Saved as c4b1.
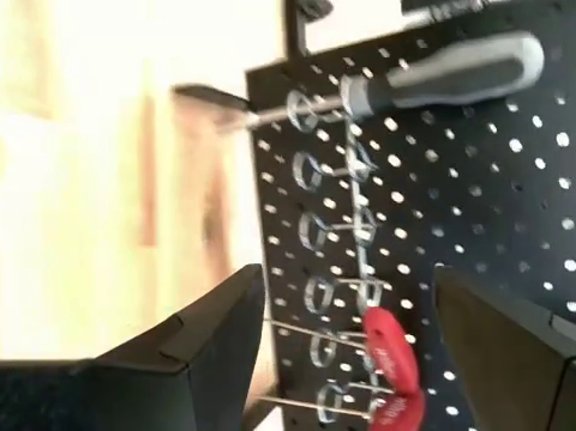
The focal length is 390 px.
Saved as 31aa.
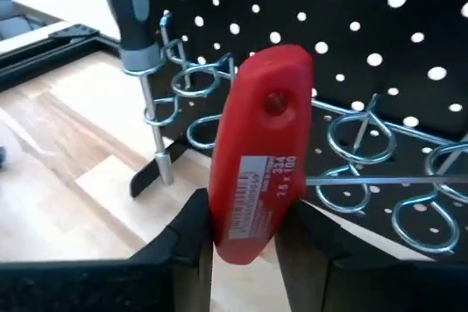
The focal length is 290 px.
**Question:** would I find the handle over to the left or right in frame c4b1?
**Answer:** right

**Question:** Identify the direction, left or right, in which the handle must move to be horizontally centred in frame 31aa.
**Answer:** right

